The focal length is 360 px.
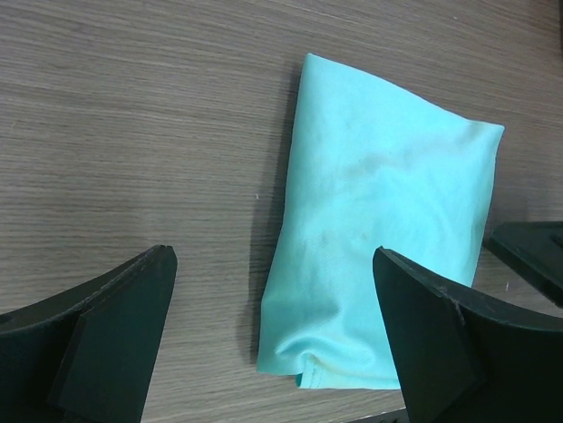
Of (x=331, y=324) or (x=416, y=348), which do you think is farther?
(x=331, y=324)

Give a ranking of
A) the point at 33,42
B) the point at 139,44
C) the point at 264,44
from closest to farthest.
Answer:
the point at 33,42, the point at 139,44, the point at 264,44

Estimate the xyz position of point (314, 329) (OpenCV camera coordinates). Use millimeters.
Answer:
(20, 73, 219)

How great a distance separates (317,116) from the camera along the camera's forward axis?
0.817 ft

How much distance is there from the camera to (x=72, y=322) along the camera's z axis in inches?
2.97

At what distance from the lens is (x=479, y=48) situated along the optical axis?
37.4 cm

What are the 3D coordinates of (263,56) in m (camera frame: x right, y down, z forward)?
(-0.014, -0.117, 0.270)

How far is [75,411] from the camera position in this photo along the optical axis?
0.077m

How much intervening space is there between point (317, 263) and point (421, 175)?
0.107 metres

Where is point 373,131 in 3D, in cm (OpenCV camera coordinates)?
(6.8, -5.9, 26.1)

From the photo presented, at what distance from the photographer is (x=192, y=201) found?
9.46 inches

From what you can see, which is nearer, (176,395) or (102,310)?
(102,310)

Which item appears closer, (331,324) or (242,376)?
(331,324)

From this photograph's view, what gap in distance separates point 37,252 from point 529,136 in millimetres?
475

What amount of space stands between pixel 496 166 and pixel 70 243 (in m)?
0.391

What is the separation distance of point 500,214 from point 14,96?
1.382 ft

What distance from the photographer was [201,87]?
0.249m

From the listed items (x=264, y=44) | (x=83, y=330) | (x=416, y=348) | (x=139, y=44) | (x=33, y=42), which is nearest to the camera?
(x=83, y=330)

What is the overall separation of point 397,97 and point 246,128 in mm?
119

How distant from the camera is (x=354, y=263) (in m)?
0.237

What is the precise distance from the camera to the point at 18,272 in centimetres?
19.8

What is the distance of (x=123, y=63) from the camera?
0.229m

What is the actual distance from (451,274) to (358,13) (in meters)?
0.236
